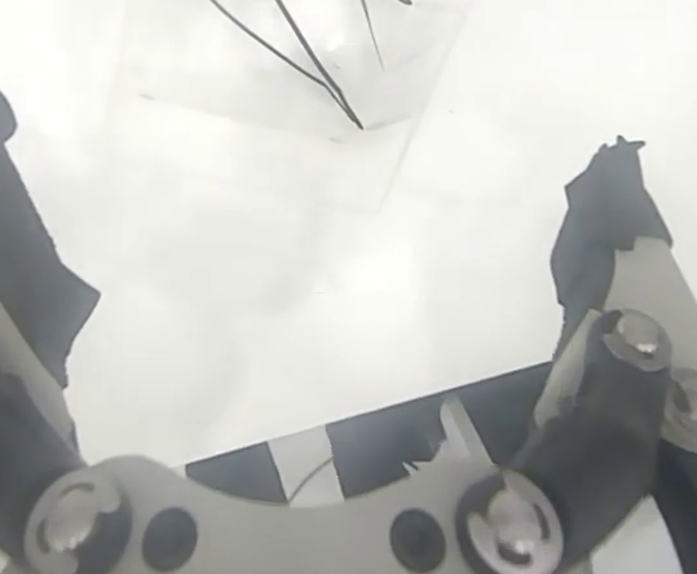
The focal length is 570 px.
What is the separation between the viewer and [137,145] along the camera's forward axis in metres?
0.21

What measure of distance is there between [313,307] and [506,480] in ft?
0.69

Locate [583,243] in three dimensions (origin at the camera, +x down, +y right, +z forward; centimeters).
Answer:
(-1.0, 4.3, 11.2)

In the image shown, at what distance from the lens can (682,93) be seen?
0.23m

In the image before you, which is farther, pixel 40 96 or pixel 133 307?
pixel 133 307

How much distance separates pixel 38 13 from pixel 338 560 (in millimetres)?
188

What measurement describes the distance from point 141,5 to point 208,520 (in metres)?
0.17

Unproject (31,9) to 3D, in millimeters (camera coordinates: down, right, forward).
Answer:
(-92, -108, 169)

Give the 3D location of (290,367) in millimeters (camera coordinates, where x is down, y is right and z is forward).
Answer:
(34, -30, 303)

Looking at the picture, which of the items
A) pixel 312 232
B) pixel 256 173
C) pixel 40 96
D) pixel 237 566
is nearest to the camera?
pixel 237 566

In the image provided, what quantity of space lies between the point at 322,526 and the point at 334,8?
0.17 metres

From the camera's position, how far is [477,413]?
0.68 meters

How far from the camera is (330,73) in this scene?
7.94 inches

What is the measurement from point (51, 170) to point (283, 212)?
94 mm

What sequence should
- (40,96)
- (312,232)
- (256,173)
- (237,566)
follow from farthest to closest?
(312,232)
(256,173)
(40,96)
(237,566)

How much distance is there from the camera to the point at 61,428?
0.266 ft

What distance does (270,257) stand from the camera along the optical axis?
25.6 cm

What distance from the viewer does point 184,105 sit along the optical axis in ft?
0.66

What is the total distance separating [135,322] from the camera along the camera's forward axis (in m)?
0.27

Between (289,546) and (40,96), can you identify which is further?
(40,96)

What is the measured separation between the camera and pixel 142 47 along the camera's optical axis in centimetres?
18.4

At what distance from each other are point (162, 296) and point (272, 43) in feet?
0.42
